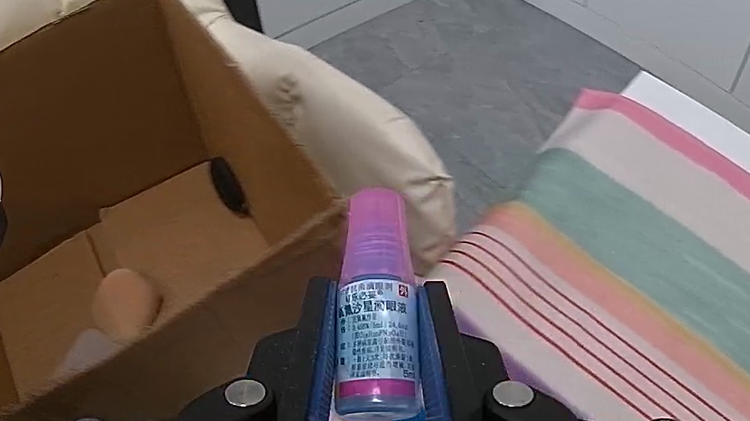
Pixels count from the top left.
- would the small pink eye-drop bottle travel farther from the camera or closer to it on its way to the striped cloth seen at (644,283)?
- Farther
- Which way must the striped cloth seen at (644,283) move to reach the small pink eye-drop bottle, left or right?
- Left
- Is the gripper opening of 2 in wide enough to fit around the small pink eye-drop bottle? True or false?
- True
